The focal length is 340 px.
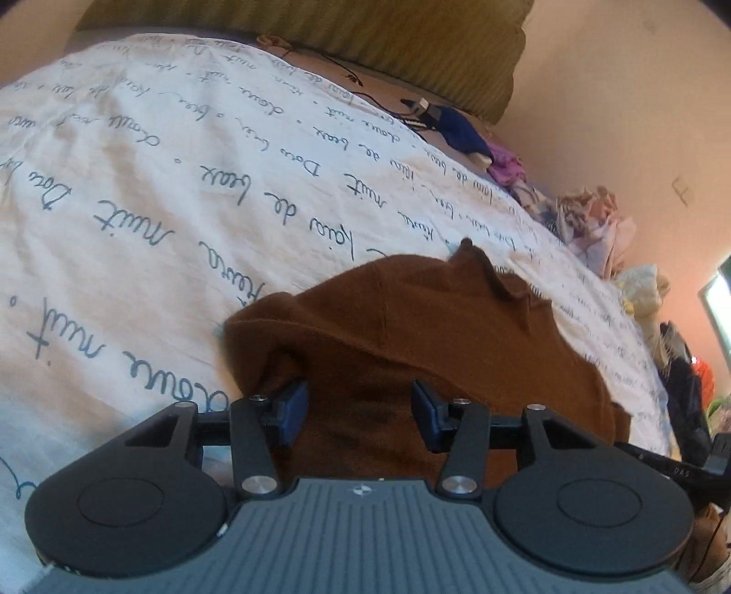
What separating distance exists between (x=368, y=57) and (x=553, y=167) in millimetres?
1450

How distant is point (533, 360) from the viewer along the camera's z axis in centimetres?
29.3

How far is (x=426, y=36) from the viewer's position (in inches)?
33.85

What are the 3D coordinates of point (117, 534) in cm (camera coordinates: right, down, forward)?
(-4.2, 4.0, 3.7)

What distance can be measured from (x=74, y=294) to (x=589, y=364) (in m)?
0.504

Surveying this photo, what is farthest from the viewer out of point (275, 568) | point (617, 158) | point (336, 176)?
point (617, 158)

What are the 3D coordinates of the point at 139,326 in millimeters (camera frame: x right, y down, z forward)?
(-90, 9, 118)

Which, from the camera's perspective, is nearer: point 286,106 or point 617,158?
point 286,106

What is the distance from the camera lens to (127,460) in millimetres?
57

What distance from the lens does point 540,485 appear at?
5.5 centimetres

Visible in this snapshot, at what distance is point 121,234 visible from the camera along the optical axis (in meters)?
0.128

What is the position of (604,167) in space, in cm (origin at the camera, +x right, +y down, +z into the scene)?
(146.4, -82.2, 151.4)

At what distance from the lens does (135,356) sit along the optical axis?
0.112 meters

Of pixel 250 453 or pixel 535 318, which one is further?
pixel 535 318

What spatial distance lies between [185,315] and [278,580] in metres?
0.122

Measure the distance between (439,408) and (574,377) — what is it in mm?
317

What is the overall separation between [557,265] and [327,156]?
0.411m

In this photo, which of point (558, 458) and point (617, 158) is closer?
point (558, 458)

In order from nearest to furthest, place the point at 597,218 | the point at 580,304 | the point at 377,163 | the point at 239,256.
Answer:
the point at 239,256
the point at 377,163
the point at 580,304
the point at 597,218

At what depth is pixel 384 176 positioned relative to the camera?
0.298m

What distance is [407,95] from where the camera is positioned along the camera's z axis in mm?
914

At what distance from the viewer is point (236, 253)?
0.553 feet

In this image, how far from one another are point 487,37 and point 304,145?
4.401 feet
